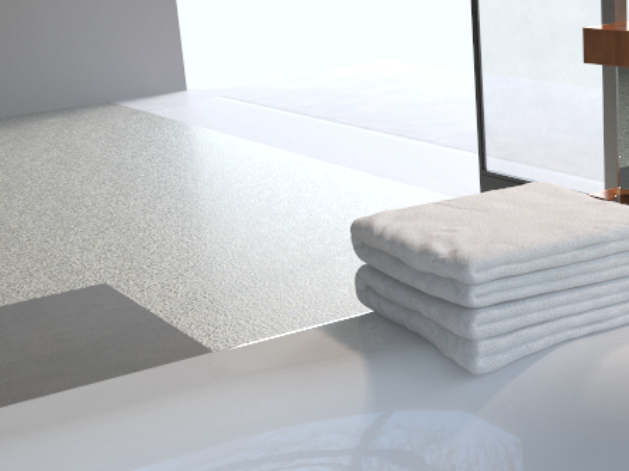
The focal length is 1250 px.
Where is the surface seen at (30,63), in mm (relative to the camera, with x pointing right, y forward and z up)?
(-1599, 7219, 965)

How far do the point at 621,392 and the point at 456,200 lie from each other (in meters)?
0.40

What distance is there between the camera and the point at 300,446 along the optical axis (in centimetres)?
142

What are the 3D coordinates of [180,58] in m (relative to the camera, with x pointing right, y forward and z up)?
(-0.80, 7.64, 1.06)

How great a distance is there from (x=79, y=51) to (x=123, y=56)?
0.26m

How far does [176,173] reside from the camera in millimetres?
5236

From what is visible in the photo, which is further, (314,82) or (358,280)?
(314,82)

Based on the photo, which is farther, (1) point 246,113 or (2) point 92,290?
(1) point 246,113

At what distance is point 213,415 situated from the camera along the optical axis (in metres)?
1.40

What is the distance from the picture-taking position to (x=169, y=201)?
186 inches

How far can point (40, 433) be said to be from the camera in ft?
4.46

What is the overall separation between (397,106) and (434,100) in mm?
217

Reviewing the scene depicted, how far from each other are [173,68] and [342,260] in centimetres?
413

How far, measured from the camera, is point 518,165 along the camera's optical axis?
934 cm

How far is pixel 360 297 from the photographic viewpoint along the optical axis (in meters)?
1.66

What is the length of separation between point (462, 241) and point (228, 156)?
4072mm

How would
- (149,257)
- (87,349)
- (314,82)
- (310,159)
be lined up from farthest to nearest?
(314,82) → (310,159) → (149,257) → (87,349)

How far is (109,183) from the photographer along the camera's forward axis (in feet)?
16.9

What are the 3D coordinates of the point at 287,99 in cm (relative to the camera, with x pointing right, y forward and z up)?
(-15, 701, 76)

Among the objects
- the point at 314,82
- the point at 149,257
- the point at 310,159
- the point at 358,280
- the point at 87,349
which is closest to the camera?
the point at 358,280

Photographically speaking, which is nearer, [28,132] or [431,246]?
[431,246]

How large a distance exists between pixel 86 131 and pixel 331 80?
68.1 inches

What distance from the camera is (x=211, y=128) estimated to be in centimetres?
625
